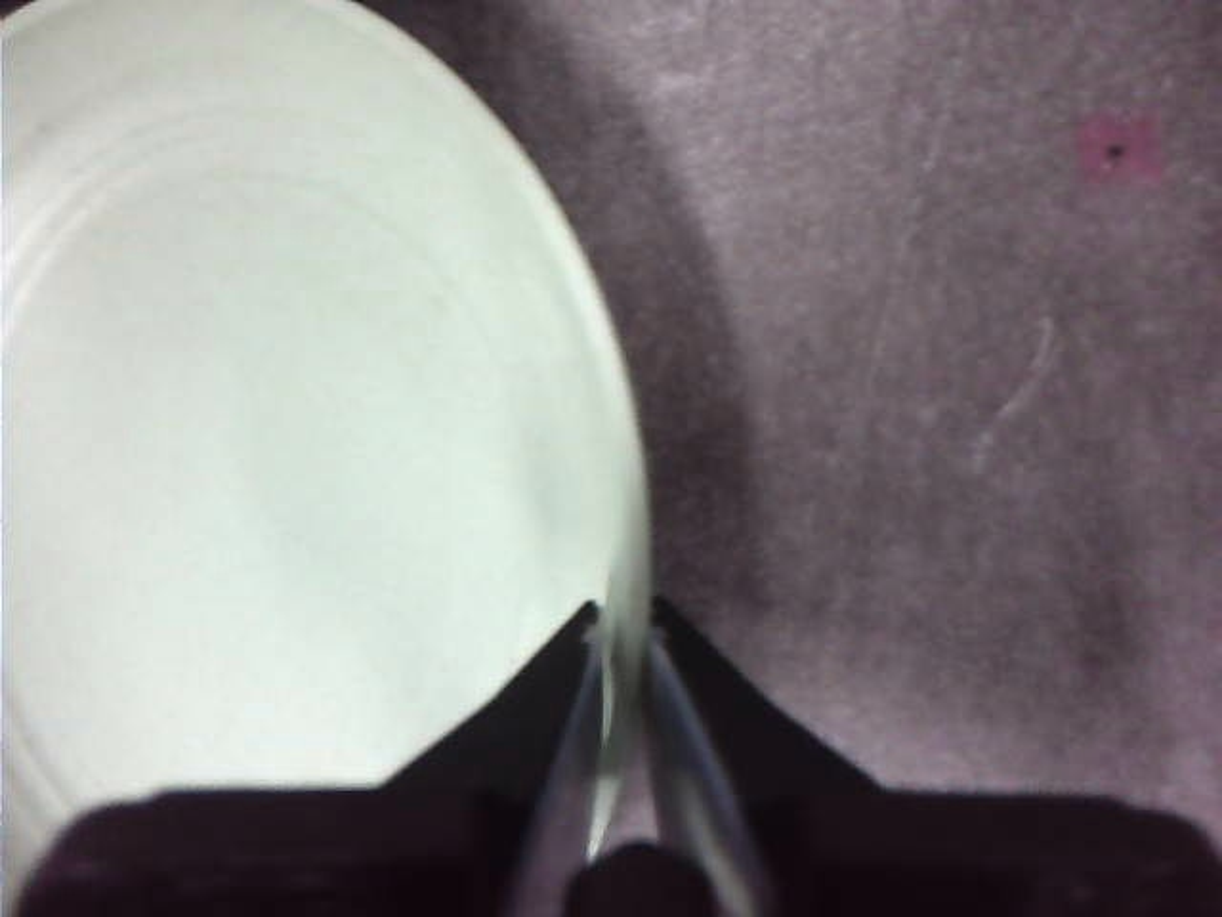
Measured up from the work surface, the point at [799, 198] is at 0.0 centimetres.
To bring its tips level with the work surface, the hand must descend 1.9 centimetres.
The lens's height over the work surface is 14.3 centimetres.
